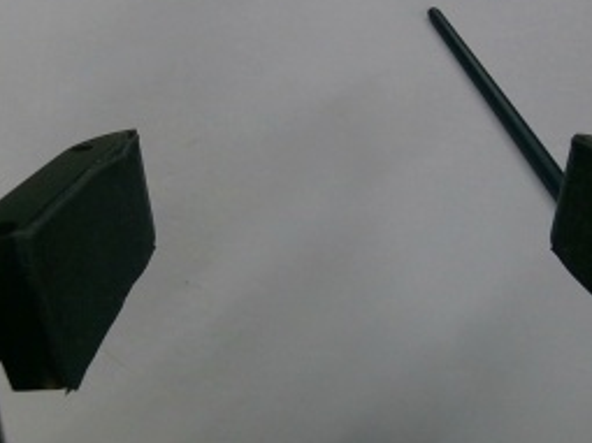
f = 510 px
Distance, the pen located at <493, 96> to the point at <35, 158>?
A) 89 mm
B) 182 mm
Answer: B
does the pen located at <493, 96> sit further than 90 mm away from the lens
A) Yes
B) No
Answer: A
From the camera's point of view, is the point at <35, 158> more than 100 mm away?
A) No
B) Yes
Answer: B
